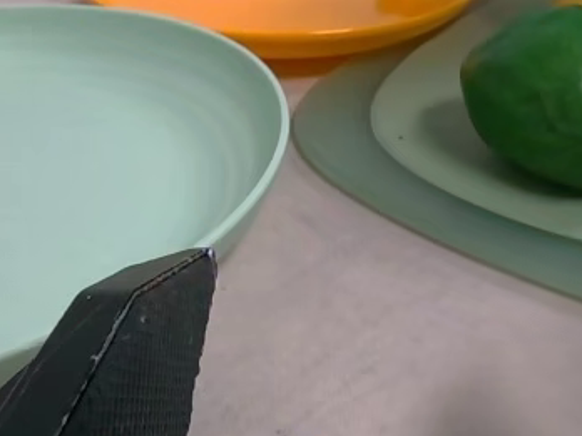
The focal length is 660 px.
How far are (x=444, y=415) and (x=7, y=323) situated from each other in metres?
0.100

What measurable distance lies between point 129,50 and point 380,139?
106 millimetres

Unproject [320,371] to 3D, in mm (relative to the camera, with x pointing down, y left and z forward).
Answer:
(34, -7, 146)

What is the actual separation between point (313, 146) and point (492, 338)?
0.306 ft

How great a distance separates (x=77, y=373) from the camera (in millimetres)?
68

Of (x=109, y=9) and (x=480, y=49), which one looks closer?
(x=480, y=49)

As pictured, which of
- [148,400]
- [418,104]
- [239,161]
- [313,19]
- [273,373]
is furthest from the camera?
[313,19]

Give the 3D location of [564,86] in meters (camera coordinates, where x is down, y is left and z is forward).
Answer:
(-0.035, -0.071, 0.164)

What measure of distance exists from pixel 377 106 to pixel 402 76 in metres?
0.026

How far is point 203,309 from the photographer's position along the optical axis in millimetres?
102

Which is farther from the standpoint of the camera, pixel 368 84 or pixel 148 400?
pixel 368 84

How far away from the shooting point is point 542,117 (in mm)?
168

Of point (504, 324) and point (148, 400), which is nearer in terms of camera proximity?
point (148, 400)

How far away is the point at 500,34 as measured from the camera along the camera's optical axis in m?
0.182

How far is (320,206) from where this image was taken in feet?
0.638

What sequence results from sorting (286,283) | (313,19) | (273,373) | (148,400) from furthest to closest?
(313,19)
(286,283)
(273,373)
(148,400)

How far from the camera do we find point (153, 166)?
8.17 inches

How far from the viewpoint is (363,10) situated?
31.4cm

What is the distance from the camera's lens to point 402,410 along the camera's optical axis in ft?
0.448

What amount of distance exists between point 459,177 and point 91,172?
11.1 centimetres

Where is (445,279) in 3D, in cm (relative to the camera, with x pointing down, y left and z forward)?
(1.6, -4.0, 16.7)

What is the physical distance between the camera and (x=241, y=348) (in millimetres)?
152

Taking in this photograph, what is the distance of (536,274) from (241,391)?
80mm
